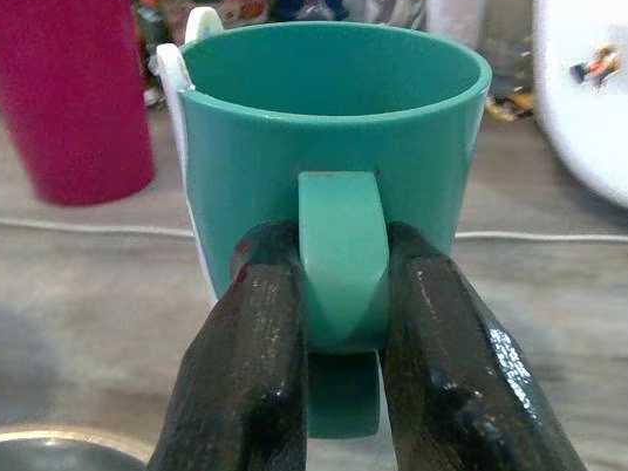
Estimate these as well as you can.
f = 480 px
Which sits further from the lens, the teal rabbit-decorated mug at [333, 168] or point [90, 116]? point [90, 116]
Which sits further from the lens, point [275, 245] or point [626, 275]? point [626, 275]
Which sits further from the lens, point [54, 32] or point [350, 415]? point [54, 32]
